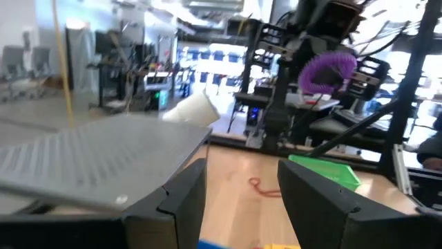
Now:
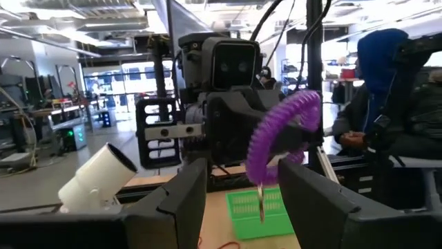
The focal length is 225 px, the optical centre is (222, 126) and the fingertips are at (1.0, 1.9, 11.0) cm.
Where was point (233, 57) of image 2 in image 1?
[337, 15]
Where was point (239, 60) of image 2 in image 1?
[341, 18]
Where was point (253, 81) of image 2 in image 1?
[343, 38]
